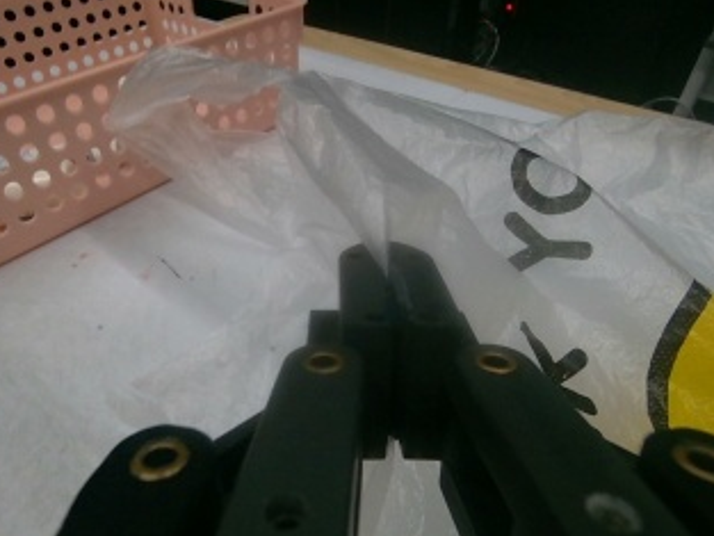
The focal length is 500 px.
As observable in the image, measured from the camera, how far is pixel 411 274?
0.315 ft

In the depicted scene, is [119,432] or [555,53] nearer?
[119,432]

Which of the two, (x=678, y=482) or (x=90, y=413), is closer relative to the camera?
(x=678, y=482)

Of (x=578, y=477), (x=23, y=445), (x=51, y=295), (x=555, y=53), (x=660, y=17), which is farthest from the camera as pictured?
(x=555, y=53)

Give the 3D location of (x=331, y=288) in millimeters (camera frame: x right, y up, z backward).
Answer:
(-12, -10, -242)

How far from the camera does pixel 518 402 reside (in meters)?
0.06

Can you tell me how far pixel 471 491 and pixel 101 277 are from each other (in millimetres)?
241

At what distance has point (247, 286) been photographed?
24.7 centimetres

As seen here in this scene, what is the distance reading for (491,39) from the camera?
175.4 centimetres

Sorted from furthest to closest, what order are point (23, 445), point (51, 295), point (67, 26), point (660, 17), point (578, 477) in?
point (660, 17), point (67, 26), point (51, 295), point (23, 445), point (578, 477)

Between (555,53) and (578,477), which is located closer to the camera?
(578,477)

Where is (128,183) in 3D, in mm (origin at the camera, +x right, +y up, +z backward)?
(-139, 51, -296)

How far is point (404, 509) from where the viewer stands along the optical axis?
173mm

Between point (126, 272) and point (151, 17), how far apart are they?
31.4 cm

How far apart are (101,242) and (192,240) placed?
5.2 cm

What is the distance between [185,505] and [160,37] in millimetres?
506

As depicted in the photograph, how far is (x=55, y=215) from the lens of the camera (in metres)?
0.27

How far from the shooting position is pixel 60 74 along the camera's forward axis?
1.330 feet

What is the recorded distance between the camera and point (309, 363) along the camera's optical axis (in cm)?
7.3

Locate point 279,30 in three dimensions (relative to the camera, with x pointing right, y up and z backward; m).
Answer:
(-0.051, 0.157, -0.325)

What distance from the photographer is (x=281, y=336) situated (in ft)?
0.73

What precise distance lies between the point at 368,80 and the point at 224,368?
0.34 meters

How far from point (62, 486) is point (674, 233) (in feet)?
1.02
